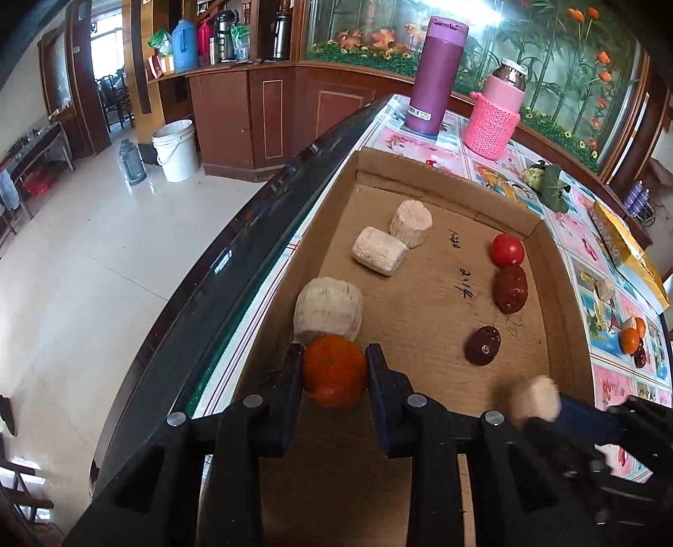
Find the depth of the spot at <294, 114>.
1180 millimetres
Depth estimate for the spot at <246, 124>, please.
1133 millimetres
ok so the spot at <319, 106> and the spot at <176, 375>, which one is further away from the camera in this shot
the spot at <319, 106>
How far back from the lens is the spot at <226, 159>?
1346 millimetres
